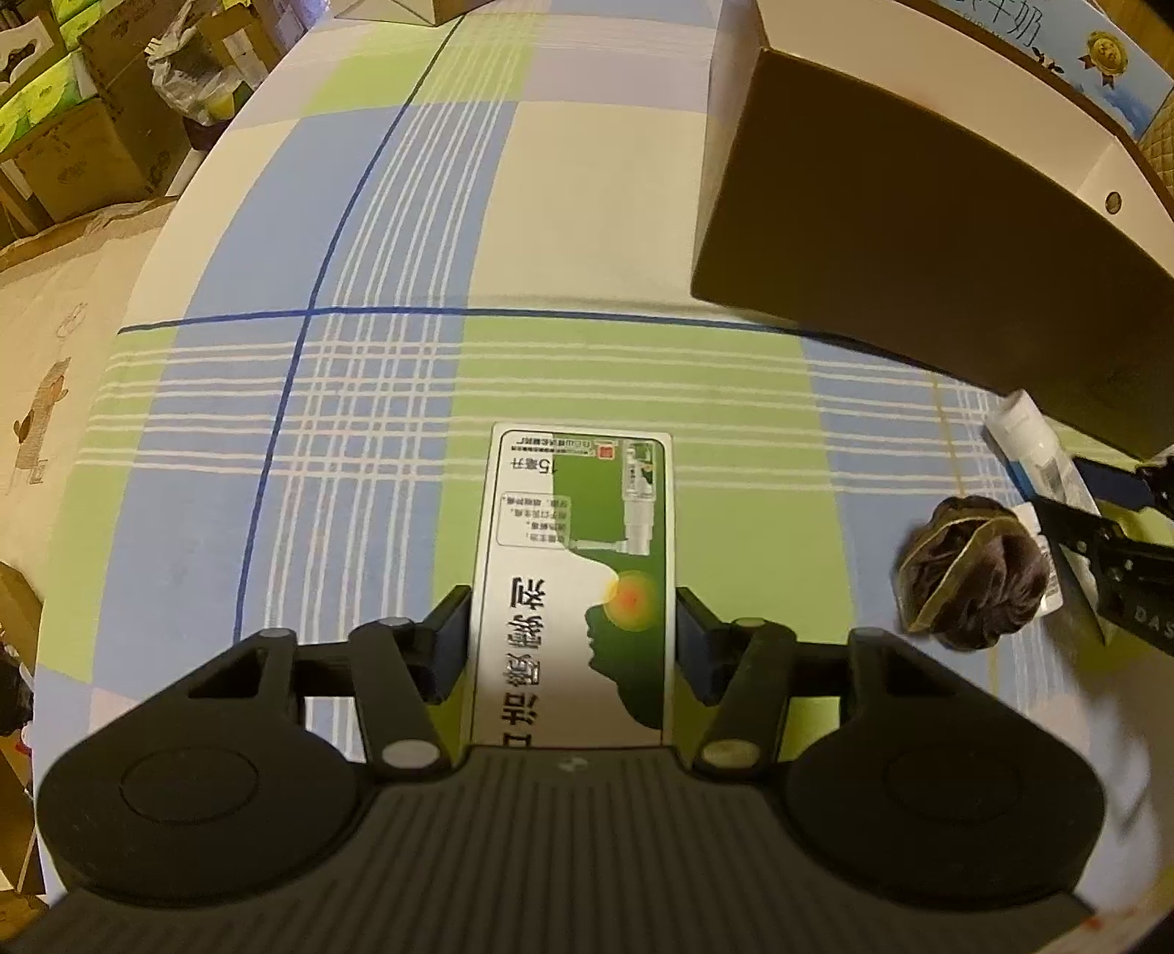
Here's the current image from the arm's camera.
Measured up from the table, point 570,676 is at 3.7 cm.
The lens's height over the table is 18.0 cm.
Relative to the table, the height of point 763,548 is 0.0 cm.
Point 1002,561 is 4.9 cm above the table.
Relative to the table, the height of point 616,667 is 3.7 cm.
